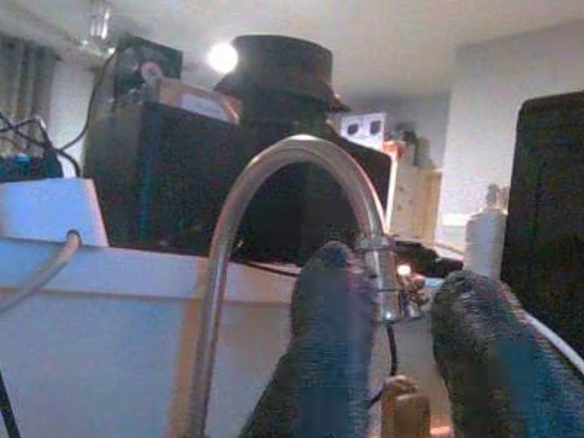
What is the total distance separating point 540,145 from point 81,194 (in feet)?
1.343

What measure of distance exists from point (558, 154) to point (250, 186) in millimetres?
305

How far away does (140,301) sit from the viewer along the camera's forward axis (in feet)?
1.566

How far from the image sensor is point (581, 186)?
0.520 meters

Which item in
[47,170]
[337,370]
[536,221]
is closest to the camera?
[337,370]

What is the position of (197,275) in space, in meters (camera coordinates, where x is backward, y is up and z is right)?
(-0.495, -0.047, -0.076)

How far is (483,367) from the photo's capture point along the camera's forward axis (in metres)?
0.071

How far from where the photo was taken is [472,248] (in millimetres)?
607

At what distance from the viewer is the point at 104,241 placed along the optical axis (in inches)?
16.92

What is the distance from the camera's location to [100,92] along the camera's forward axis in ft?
2.272

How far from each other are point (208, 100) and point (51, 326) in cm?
27.9

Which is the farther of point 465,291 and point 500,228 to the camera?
point 500,228

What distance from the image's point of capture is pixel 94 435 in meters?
0.462

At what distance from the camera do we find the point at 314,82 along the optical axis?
2.343 feet

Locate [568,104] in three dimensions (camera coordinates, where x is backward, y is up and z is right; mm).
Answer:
(-541, 108, 259)

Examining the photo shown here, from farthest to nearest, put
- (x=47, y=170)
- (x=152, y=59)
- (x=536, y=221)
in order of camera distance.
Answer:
(x=152, y=59), (x=536, y=221), (x=47, y=170)

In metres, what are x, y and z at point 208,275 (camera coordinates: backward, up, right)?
(-0.448, -0.043, -0.062)

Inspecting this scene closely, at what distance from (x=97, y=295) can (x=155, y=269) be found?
0.047m

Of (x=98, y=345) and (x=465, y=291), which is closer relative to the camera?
(x=465, y=291)

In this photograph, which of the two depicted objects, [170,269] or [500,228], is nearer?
[170,269]

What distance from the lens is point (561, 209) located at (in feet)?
1.746
